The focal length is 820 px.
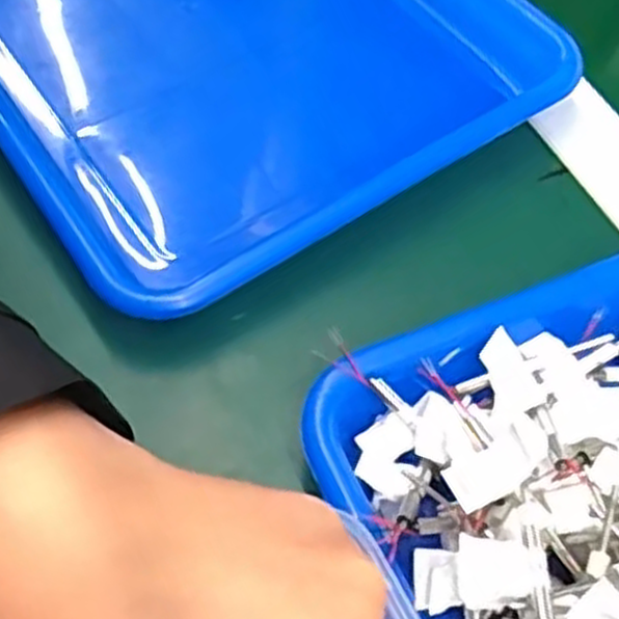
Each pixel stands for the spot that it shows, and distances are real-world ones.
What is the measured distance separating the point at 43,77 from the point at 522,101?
0.23 m

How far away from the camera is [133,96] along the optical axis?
387 millimetres

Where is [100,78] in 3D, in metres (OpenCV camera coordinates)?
(-0.104, -0.115, 0.394)

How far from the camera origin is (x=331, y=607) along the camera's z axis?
0.19 m

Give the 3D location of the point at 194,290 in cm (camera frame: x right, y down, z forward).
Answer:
(-4.4, -0.7, 30.9)

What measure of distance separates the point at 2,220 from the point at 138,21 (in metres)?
0.13

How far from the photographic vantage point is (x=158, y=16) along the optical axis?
1.350 feet

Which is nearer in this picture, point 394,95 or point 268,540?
point 268,540

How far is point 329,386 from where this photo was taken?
11.55 inches

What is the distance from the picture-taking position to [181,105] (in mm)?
390

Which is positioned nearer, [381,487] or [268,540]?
[268,540]

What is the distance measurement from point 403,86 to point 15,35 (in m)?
0.20

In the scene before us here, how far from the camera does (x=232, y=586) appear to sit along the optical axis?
0.18m

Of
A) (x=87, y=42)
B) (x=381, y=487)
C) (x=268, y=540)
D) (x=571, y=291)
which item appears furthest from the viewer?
(x=87, y=42)

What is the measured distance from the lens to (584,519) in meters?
0.26

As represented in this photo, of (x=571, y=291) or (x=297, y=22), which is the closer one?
(x=571, y=291)

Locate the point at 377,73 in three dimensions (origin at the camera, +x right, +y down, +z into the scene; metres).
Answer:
(0.036, -0.124, 0.427)

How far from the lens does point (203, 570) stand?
0.603ft

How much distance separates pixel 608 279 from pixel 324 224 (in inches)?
4.30

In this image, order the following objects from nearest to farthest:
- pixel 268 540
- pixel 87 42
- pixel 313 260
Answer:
pixel 268 540
pixel 313 260
pixel 87 42

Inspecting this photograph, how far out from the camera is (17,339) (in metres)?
0.23

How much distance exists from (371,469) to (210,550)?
0.346ft

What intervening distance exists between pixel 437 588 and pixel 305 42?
0.28 meters
